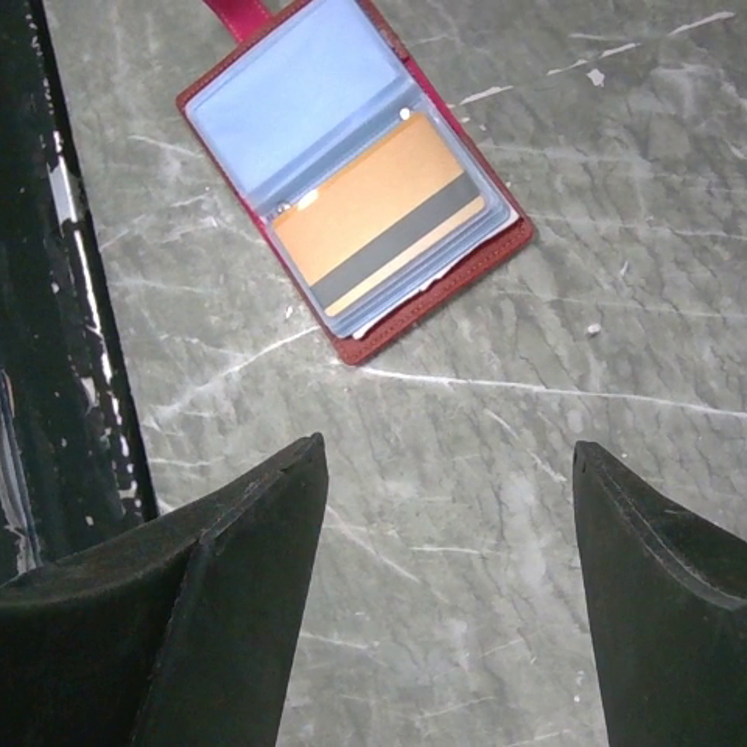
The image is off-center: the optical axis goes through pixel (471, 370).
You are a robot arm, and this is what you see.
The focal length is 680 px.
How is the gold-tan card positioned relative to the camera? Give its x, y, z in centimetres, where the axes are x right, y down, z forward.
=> -3.4, -7.3, 29.7
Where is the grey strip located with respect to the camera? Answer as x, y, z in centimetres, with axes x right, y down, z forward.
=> -0.6, -7.6, 29.2
